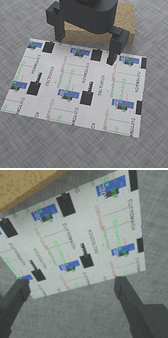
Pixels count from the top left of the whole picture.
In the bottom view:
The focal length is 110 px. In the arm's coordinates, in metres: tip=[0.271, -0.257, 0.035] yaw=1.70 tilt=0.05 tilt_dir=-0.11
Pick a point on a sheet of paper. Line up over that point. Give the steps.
Sheet of paper: at (75, 236)
Going straight down, the gripper lands at: (74, 245)
Offset right in the image ≈ 0.002 m
Offset up in the image ≈ 0.021 m
Image right, in the arm's axes = (cos(yaw), sin(yaw)) = (cos(1.70), sin(1.70)) = (-0.129, 0.992)
Image up, in the arm's axes = (-sin(yaw), cos(yaw)) = (-0.992, -0.129)
Move = offset right × image right + offset up × image up = 0.002 × (-0.129, 0.992) + 0.021 × (-0.992, -0.129) = (-0.021, -0.001) m
Goal = tip + move = (0.271, -0.257) + (-0.021, -0.001) = (0.250, -0.258) m
Distance to move = √((-0.021)² + (-0.001)²) = 0.021 m
Lined up before the move (within 0.02 m)? 0.021 ≥ 0.02, so no
